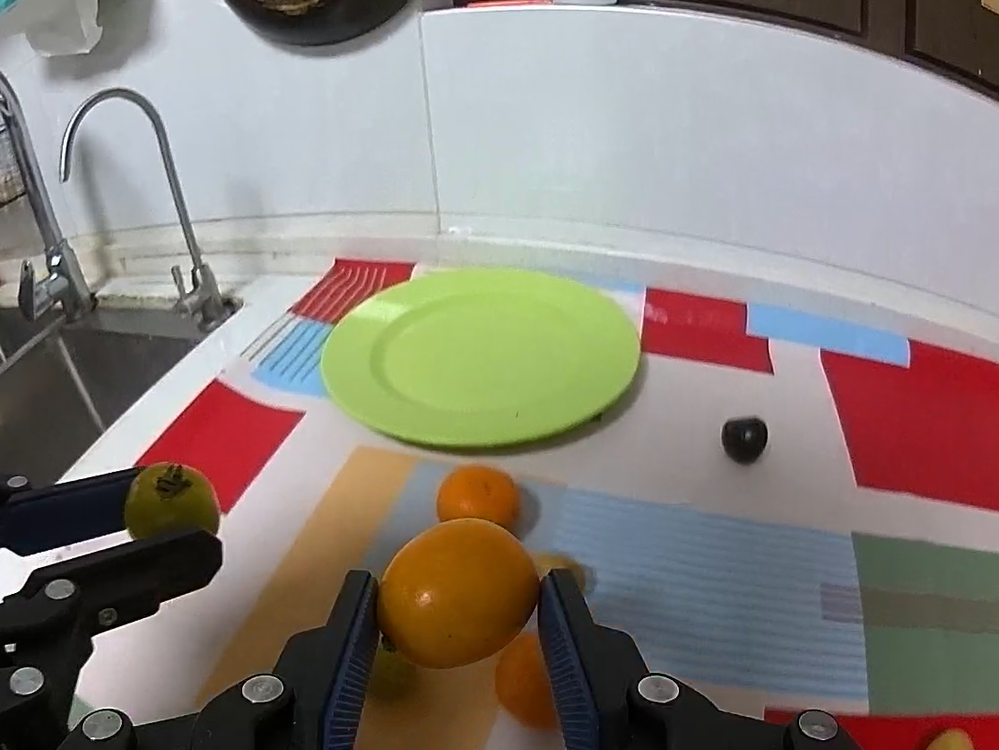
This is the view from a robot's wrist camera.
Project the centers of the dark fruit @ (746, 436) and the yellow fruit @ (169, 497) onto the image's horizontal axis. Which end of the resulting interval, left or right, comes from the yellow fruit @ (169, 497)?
left
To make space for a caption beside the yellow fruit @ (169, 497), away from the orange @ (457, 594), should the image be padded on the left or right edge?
left
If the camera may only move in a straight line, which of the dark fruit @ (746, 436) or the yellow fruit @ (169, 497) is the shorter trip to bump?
the yellow fruit
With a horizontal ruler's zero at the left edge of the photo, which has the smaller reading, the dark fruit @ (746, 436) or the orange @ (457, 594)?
the orange
